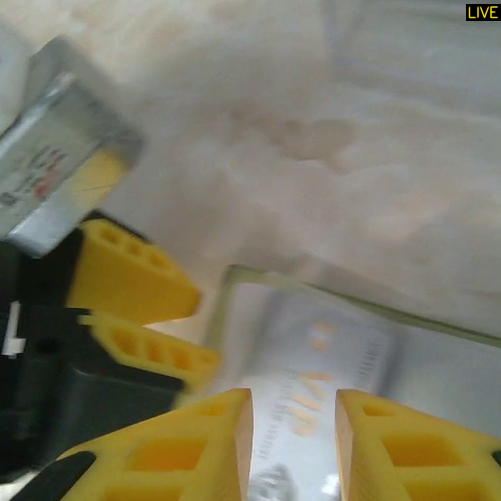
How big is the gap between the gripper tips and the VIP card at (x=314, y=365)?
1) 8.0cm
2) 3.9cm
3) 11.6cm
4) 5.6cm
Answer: 1
